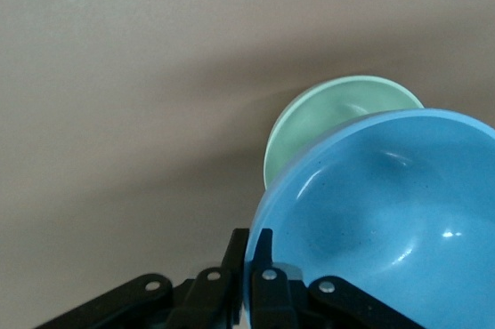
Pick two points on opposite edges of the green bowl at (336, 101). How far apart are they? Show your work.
True size ≈ 11.0 cm
Edges: (266, 149), (395, 82)
Size in pixels = √((395 - 266)² + (149 - 82)²) = 145 px
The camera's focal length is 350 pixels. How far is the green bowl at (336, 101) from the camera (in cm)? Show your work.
Depth = focal length × true size / size in pixels = 350 × 11.0 / 145 = 26.6 cm
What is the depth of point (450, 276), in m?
0.159
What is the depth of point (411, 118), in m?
0.142
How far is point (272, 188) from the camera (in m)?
0.147
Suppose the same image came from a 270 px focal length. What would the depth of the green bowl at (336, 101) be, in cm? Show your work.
Depth = focal length × true size / size in pixels = 270 × 11.0 / 145 = 20.5 cm
